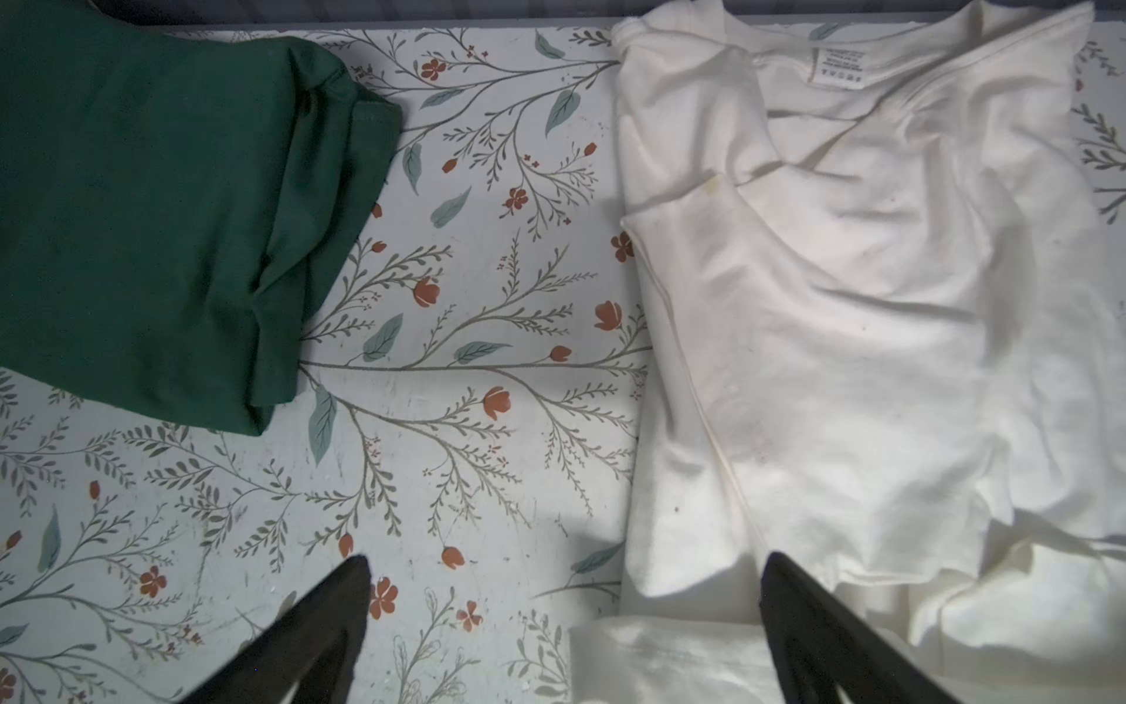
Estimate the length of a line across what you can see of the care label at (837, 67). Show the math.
Actual span ~ 2.9 cm
Edges: (814, 64), (864, 71)
Span in pixels = sqrt((864 - 814)**2 + (71 - 64)**2) = 50 px
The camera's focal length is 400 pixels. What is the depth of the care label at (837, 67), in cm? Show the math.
Depth = focal length * actual span / span in pixels = 400 * 2.9 / 50 = 23.2 cm
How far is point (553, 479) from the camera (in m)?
0.201
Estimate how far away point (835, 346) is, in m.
0.191
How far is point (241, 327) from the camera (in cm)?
20.9
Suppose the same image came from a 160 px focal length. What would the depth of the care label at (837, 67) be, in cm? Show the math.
Depth = focal length * actual span / span in pixels = 160 * 2.9 / 50 = 9.3 cm
